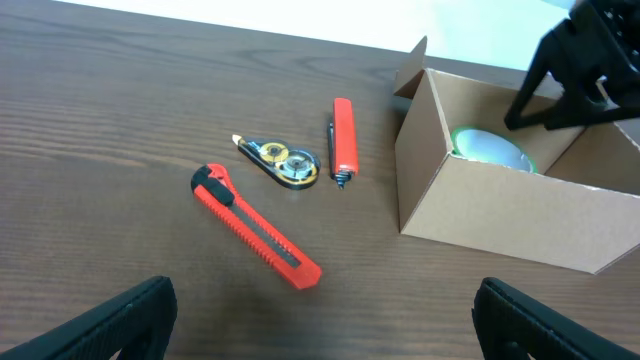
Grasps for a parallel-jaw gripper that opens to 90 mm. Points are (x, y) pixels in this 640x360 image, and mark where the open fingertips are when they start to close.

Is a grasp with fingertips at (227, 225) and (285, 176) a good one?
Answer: No

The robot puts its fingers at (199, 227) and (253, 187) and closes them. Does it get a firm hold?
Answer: Yes

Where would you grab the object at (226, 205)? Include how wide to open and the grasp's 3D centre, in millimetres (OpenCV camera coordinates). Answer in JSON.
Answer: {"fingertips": [[222, 241], [270, 213]], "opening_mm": 47, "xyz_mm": [-62, 38, 268]}

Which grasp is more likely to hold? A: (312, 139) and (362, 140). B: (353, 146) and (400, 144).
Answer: A

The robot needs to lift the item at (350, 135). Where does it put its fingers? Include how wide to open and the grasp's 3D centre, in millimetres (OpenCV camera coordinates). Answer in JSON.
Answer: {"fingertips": [[319, 146], [358, 150]], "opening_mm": 43, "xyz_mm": [17, -34, 349]}

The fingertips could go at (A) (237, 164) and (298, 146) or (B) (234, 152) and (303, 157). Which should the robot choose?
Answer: A

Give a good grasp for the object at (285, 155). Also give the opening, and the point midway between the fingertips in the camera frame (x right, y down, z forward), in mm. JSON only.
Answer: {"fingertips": [[238, 176], [300, 141]], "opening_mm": 87, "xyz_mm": [-52, -23, 332]}

